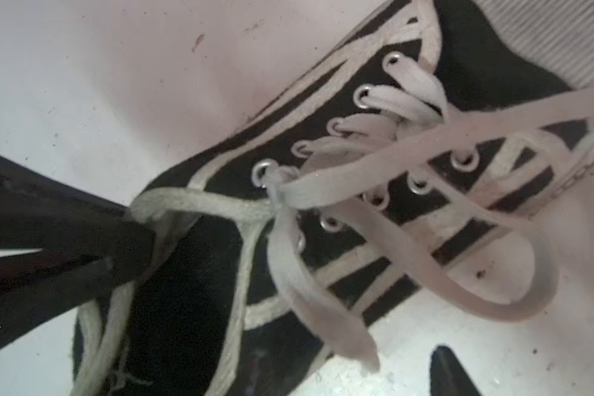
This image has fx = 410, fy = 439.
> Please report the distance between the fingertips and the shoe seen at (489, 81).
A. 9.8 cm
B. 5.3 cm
A
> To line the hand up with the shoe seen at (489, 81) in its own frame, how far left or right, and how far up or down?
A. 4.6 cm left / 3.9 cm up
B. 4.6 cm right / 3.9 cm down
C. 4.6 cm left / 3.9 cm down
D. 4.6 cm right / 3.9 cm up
D
